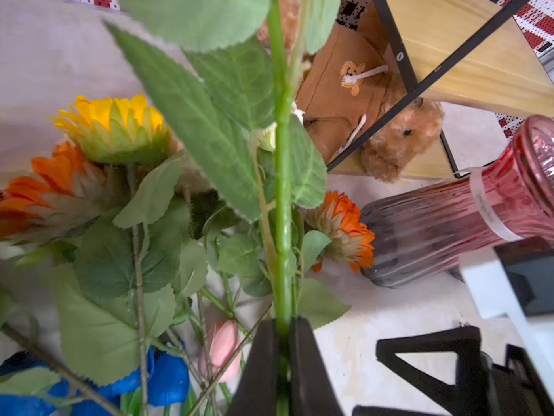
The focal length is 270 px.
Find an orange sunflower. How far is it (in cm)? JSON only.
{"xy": [52, 200], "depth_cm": 17.3}
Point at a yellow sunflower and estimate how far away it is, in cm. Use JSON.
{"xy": [120, 133], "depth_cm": 19.2}
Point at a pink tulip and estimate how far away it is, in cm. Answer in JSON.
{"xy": [223, 332], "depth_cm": 23.2}
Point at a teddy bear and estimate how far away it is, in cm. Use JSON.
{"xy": [350, 88], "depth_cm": 33.1}
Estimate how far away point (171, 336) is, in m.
0.218
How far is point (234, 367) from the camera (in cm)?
22.9
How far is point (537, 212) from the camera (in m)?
0.178
